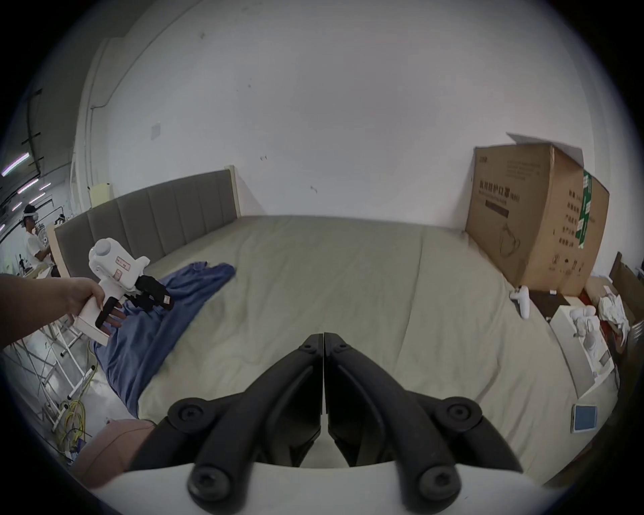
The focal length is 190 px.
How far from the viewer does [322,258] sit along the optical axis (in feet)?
2.087

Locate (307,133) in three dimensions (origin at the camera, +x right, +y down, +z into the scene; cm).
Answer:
(-8.6, -71.7, 94.4)

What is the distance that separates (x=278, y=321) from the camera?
0.388 meters

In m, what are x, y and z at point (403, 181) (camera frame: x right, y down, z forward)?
(0.443, -0.414, 0.926)

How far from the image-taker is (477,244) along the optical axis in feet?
2.395

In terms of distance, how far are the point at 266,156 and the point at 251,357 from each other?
1.149 meters

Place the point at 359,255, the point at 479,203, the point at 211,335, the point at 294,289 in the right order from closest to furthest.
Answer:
1. the point at 211,335
2. the point at 294,289
3. the point at 359,255
4. the point at 479,203

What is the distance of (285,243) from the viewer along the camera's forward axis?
766mm

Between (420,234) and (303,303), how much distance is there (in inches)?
26.83

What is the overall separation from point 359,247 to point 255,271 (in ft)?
1.250

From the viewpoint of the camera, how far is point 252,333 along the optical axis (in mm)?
356

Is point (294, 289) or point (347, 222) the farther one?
point (347, 222)

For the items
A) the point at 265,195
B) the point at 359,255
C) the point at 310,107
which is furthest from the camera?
the point at 265,195

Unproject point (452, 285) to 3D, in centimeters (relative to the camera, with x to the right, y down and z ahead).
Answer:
(37.7, 8.1, 46.3)

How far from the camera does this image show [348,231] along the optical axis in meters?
0.876

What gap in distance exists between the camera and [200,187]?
0.905 meters

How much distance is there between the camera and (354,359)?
7.8 cm

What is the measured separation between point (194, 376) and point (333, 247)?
1.959 ft

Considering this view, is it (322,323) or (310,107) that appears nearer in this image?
(322,323)

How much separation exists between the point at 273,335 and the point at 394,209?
3.066 feet

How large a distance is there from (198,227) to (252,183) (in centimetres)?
47.1

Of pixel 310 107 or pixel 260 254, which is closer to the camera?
pixel 260 254

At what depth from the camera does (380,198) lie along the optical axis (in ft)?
3.303
